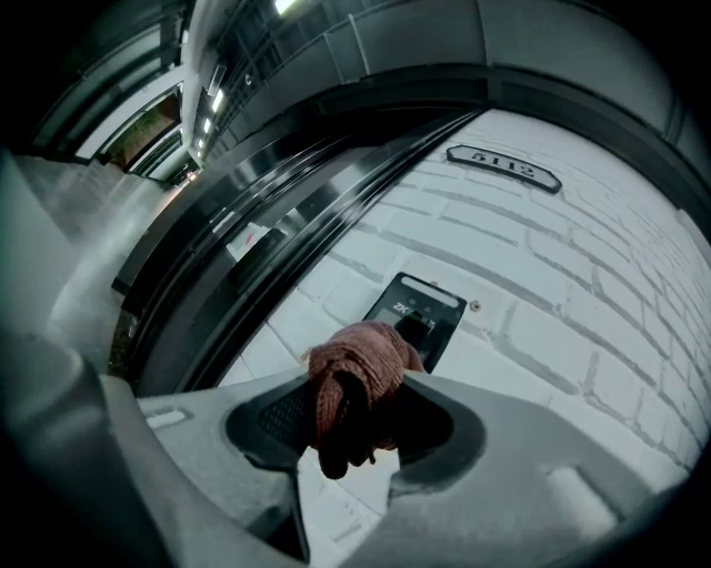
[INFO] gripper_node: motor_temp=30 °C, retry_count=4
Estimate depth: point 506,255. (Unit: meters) 0.162 metres
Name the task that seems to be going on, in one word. Wiping
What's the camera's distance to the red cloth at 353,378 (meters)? 0.073 metres
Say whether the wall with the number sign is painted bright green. No, that wall is white.
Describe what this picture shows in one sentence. A gripper holds a bunched reddish-brown cloth in front of a dark wall-mounted device on a white brick wall, beside a dark-framed doorway and a long corridor.
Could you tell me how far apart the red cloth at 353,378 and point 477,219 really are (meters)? 0.254 metres
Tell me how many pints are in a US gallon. 8 pints
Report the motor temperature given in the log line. 30 °C
